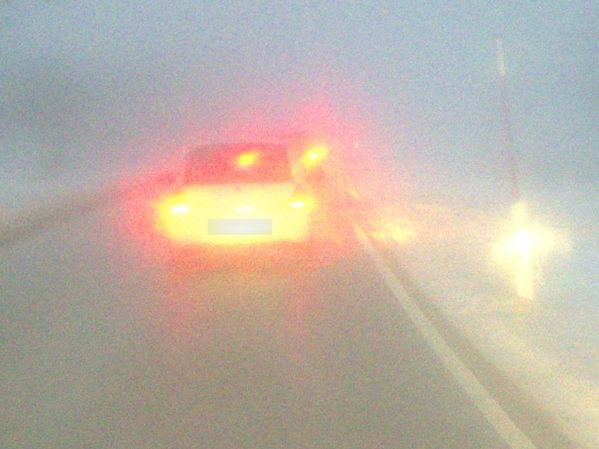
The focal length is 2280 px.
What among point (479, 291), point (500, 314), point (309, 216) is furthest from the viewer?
point (309, 216)

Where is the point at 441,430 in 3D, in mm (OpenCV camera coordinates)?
(729, 1048, 11732)

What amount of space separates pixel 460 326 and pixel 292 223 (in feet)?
19.8

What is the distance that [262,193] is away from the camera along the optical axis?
24048 millimetres

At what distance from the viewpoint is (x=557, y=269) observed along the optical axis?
62.2ft

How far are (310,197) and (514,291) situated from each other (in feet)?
17.2

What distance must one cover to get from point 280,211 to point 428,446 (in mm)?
12927

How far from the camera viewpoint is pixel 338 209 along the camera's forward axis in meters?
24.2

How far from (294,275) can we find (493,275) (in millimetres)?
5433

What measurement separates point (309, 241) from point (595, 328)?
7416 mm

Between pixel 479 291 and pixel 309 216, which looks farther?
pixel 309 216

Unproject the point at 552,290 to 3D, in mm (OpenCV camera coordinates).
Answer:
(2097, 543, 18922)

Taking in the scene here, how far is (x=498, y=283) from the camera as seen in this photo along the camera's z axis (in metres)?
19.0

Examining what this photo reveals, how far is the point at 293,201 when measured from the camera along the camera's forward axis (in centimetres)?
2405

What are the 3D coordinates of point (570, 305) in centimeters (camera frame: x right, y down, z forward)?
(224, 67, 1896)

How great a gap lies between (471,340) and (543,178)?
2.75 m

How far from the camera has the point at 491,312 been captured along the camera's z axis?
19.0 metres

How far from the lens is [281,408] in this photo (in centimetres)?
1282

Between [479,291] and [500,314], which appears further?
[479,291]

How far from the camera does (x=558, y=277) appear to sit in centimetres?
1893

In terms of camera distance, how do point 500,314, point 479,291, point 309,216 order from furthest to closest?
1. point 309,216
2. point 479,291
3. point 500,314

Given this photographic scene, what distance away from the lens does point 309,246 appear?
23954 millimetres
